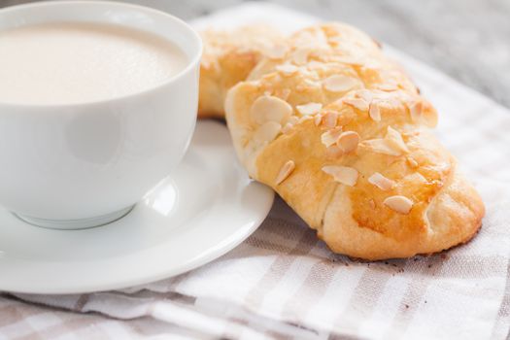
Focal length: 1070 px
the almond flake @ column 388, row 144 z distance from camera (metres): 0.412
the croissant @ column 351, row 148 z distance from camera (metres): 0.413
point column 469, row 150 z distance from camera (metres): 0.498
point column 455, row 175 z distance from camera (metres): 0.419
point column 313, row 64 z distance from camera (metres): 0.452
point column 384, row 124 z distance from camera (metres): 0.420
